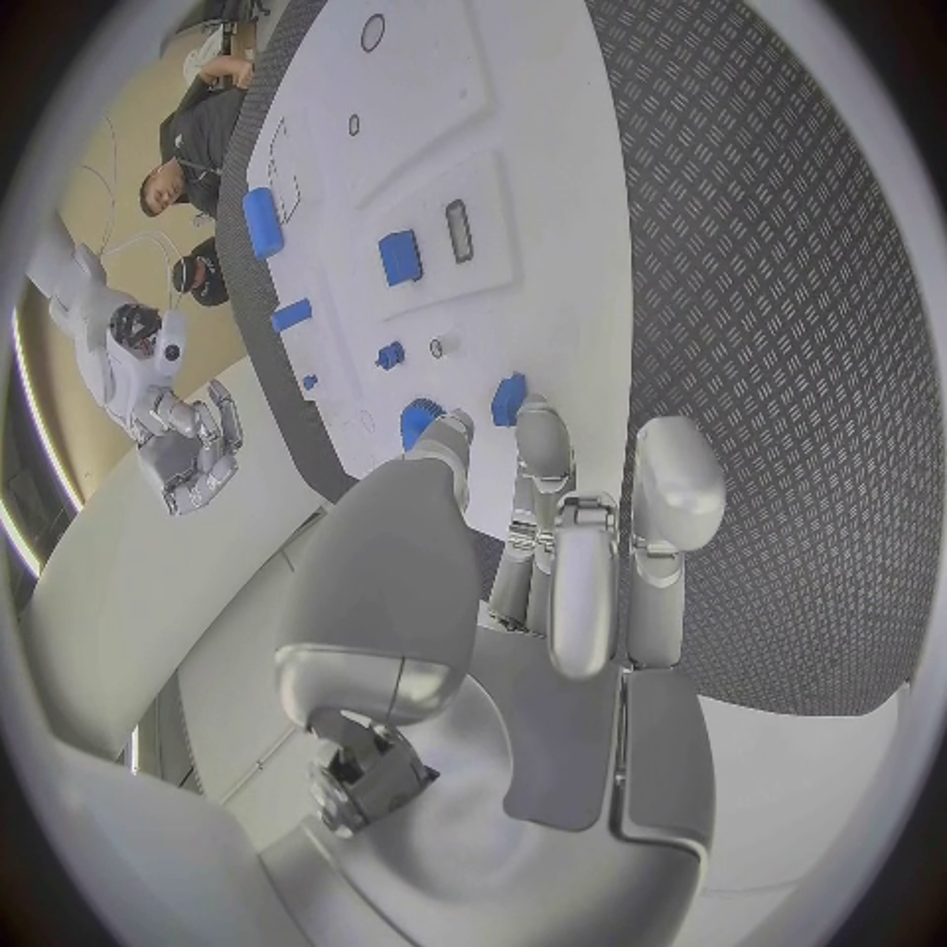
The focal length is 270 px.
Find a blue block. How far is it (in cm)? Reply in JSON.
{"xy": [399, 251], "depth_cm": 11.7}
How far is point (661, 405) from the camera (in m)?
0.109
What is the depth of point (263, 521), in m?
1.271
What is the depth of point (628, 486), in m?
0.137
